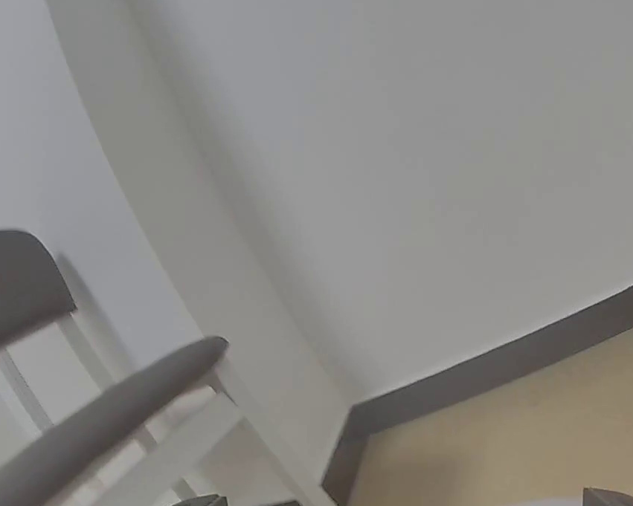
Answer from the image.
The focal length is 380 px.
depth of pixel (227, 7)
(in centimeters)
about 78.2 cm
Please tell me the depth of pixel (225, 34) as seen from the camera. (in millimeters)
about 794 mm
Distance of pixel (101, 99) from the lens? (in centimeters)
about 64.9 cm
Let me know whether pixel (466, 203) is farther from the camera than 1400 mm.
no
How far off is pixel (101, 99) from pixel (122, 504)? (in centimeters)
about 64.3 cm
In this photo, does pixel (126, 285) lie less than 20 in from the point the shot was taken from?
no
